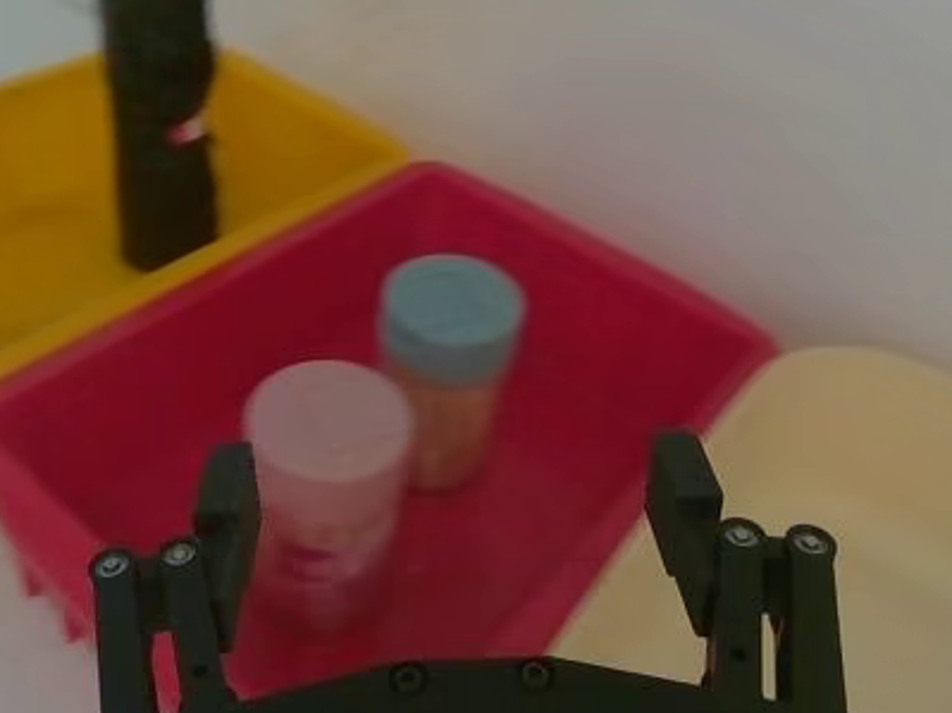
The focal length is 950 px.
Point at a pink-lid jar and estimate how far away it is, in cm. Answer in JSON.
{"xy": [325, 425], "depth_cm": 28.2}
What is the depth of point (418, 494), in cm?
36.6
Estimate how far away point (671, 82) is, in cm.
41.1
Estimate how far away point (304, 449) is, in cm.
27.4
